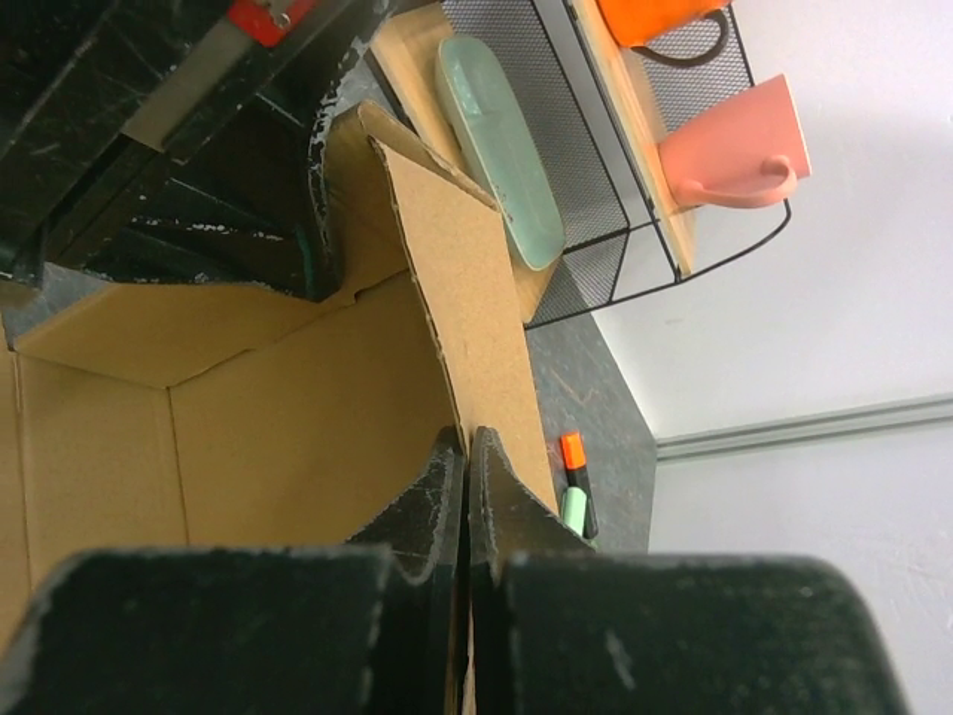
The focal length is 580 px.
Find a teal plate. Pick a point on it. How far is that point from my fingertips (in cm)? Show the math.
Where the fingertips would meet: pixel (466, 440), depth ~ 14.9 cm
Teal plate: pixel (478, 100), depth ~ 54.2 cm
Ahead = object depth - fingertip depth = 54.2 - 14.9 = 39.3 cm
Right of the fingertips ~ 0.7 cm
Down from the fingertips ~ -26.2 cm
Total distance = sqrt(ahead**2 + right**2 + down**2) = sqrt(39.3**2 + 0.7**2 + (-26.2)**2) = 47.2 cm
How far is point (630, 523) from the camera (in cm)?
69.9
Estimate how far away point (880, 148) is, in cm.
57.0
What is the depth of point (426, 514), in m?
0.089
